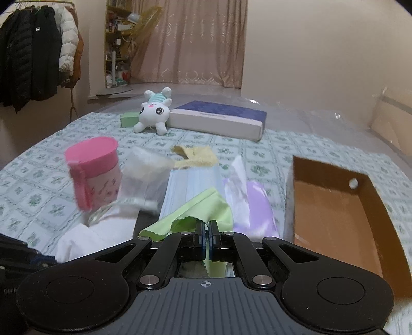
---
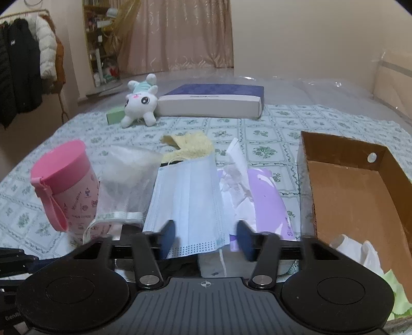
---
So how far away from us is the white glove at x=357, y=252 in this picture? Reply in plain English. Roughly 147 mm.
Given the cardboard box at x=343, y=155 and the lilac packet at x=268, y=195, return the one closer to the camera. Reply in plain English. Closer: the lilac packet
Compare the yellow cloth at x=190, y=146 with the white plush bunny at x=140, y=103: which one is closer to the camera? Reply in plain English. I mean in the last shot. It's the yellow cloth.
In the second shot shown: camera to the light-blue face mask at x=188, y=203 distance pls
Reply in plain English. 212 mm, roughly.
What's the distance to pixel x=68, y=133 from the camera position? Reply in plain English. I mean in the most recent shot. Roughly 623 mm.
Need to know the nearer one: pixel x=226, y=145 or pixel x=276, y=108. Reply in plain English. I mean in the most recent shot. Pixel x=226, y=145.
